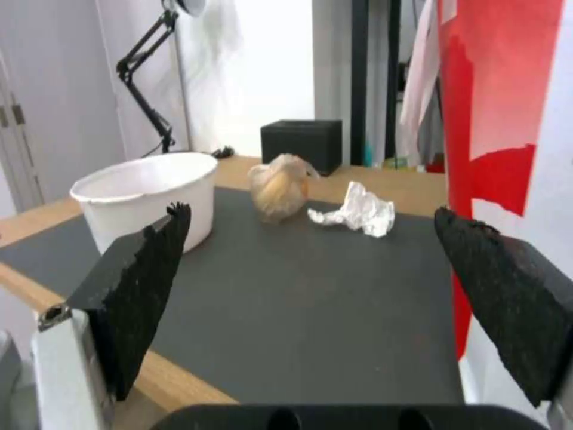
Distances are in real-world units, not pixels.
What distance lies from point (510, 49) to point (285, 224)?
38.0 cm

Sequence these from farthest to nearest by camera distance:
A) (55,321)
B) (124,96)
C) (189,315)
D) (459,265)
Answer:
1. (124,96)
2. (189,315)
3. (459,265)
4. (55,321)

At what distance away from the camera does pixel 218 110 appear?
1.057 metres

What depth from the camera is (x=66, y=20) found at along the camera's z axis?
3.523 ft

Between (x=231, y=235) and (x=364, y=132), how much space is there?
24.00 inches

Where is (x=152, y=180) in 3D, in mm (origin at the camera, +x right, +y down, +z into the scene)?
(-269, -50, 576)

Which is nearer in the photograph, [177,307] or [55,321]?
[55,321]

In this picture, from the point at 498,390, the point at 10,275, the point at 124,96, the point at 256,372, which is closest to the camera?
the point at 498,390

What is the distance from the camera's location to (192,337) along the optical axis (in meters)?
0.313

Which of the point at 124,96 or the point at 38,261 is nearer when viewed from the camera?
the point at 38,261

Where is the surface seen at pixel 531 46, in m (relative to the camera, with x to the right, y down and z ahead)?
(0.135, -0.069, 0.159)

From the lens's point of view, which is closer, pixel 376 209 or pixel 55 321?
pixel 55 321

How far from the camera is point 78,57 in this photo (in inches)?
44.11

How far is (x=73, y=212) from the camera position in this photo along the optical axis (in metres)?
0.643

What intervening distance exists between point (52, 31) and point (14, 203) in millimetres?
480

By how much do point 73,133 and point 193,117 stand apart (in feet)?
1.482

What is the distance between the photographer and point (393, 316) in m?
0.320

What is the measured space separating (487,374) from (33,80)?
1.316 metres

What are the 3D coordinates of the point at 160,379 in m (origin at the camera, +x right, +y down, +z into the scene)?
(-0.123, 0.120, 0.278)

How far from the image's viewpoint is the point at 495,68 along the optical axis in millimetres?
180

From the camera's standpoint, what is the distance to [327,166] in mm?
754

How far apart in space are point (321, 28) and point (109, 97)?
0.969m

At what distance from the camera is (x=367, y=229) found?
0.476m
